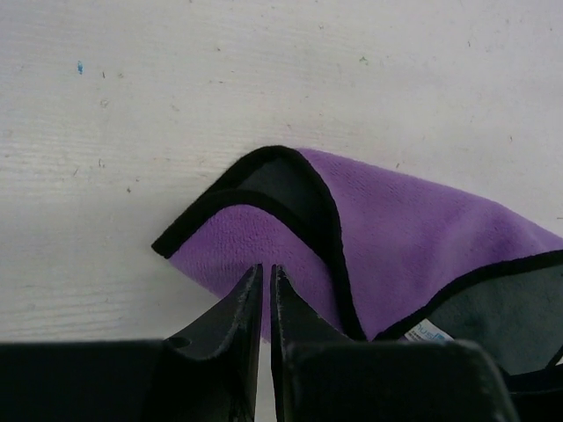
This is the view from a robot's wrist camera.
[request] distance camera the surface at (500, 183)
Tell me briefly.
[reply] The surface at (500, 183) sits about 25.1 cm away.
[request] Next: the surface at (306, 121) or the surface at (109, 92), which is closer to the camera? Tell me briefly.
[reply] The surface at (109, 92) is closest.
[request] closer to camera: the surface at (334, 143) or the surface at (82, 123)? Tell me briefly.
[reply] I'd say the surface at (82, 123).
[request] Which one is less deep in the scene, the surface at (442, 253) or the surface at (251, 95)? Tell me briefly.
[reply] The surface at (251, 95), by the look of it.
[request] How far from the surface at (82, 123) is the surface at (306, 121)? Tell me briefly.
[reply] It comes to 11.9 cm.
